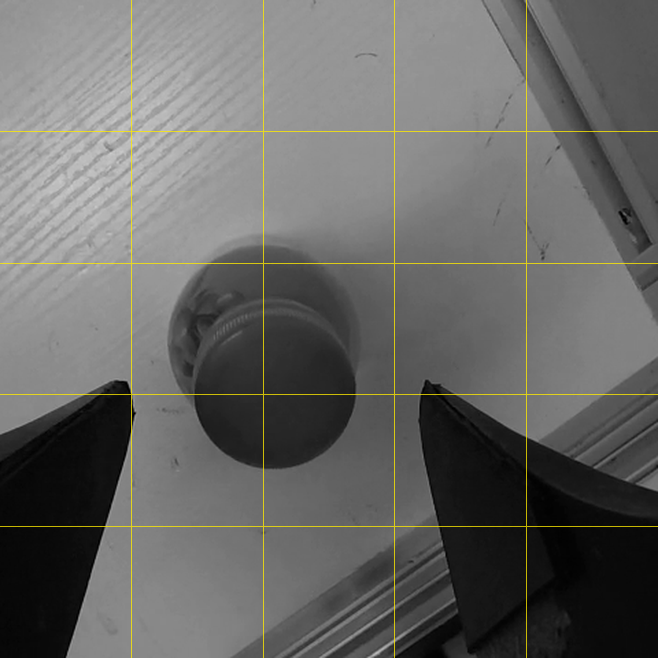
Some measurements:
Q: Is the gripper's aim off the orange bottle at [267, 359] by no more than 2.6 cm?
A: yes
